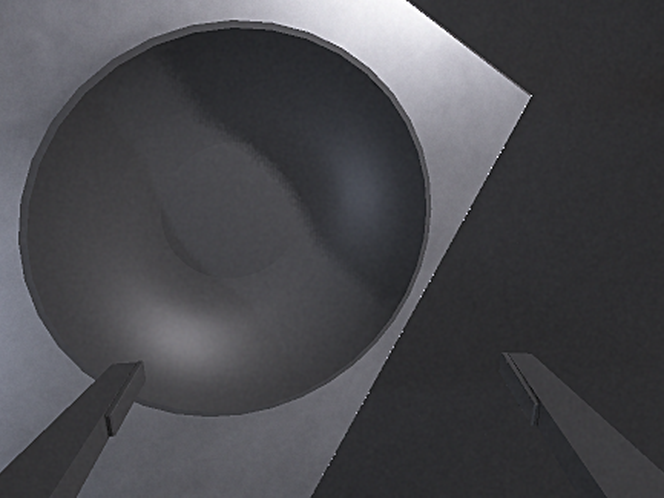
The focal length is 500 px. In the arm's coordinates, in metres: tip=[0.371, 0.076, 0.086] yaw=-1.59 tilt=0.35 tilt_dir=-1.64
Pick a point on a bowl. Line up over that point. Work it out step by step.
Bowl: pixel (226, 216)
Spot straight below the gripper: (222, 212)
Error right in the picture ≈ 0.002 m
Error up in the picture ≈ -0.003 m
Picture right, in the arm's axes = (cos(yaw), sin(yaw)) = (cos(-1.59), sin(-1.59)) = (-0.019, -1.000)
Picture up, in the arm's axes = (-sin(yaw), cos(yaw)) = (1.000, -0.019)
Move = error right * picture right + error up * picture up = 0.002 * (-0.019, -1.000) + (-0.003) * (1.000, -0.019) = (-0.003, -0.002) m
Goal = tip + move = (0.371, 0.076) + (-0.003, -0.002) = (0.368, 0.074) m
Length of the move = sqrt((-0.003)^2 + (-0.002)^2) = 0.004 m
Lined up to begin with (within 0.02 m)? 0.004 < 0.02, so yes
